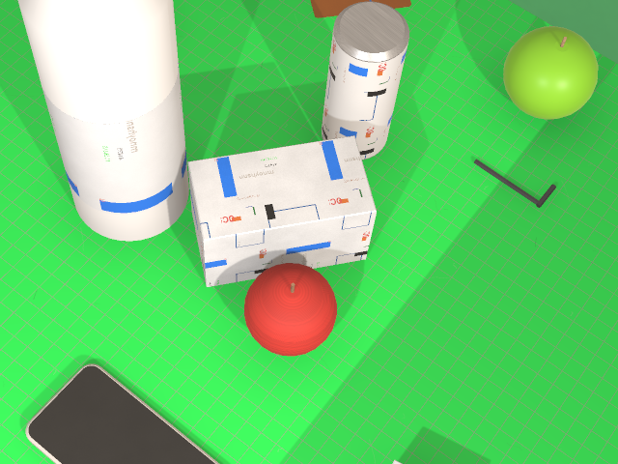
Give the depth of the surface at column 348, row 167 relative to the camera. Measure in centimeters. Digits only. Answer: 73.9
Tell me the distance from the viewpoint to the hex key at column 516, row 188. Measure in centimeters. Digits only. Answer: 82.2
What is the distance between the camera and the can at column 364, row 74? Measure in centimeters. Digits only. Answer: 72.8
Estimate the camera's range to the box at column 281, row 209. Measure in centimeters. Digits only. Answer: 72.0
